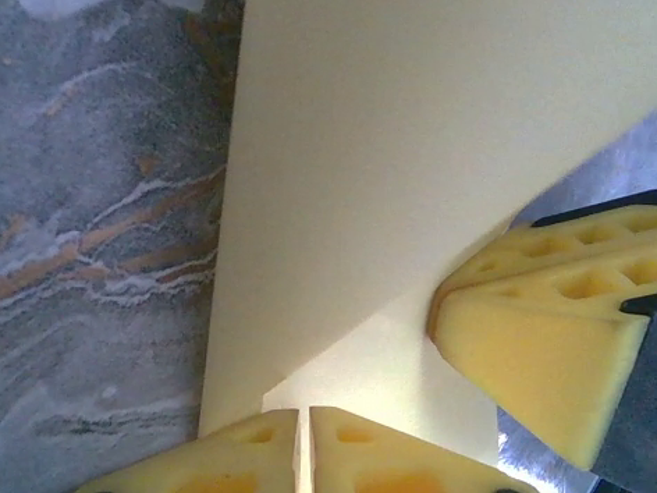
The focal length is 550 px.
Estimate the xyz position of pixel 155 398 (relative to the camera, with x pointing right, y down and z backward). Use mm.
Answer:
(-23, 20, -72)

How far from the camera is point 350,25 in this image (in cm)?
7.6

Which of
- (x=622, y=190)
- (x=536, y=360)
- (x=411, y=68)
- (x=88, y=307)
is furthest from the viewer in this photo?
(x=622, y=190)

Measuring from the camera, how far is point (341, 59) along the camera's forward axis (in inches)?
3.03

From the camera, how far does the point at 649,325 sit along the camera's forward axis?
99 millimetres

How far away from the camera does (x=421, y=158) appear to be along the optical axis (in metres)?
0.10

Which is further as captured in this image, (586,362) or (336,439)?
(586,362)

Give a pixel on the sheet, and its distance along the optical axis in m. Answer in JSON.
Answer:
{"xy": [425, 105], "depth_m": 0.094}

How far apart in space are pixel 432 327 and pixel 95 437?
7.8 centimetres

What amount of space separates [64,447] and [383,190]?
61mm

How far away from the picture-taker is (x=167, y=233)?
67 mm

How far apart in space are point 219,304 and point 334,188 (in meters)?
0.03

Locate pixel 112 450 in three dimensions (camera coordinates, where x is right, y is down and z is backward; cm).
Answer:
(-2.8, 2.6, -6.9)

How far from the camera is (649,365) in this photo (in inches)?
4.00

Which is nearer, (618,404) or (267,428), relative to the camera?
(267,428)

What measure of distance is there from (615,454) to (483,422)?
5.7cm

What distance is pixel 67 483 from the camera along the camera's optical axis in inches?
2.56

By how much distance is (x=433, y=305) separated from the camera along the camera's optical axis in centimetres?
12.2
